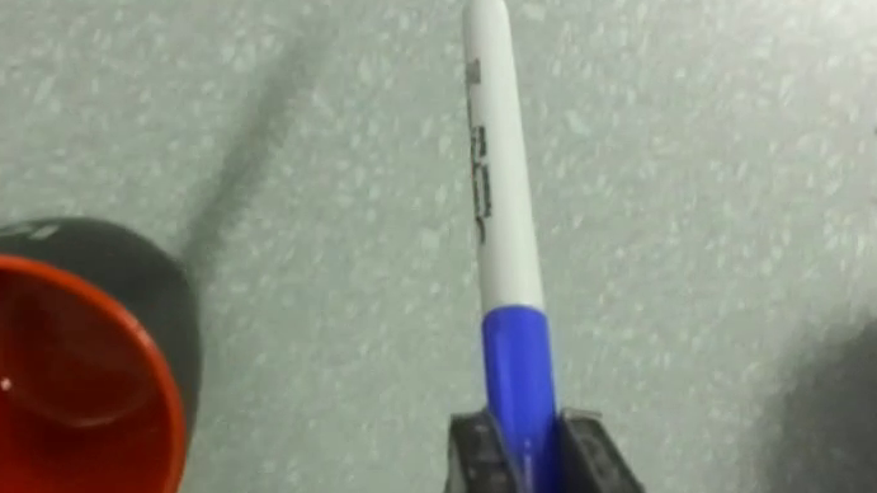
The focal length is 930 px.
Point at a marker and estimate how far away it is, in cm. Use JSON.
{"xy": [520, 394], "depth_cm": 16.9}
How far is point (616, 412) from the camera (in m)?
0.320
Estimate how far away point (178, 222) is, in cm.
29.8
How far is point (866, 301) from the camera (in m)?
0.307
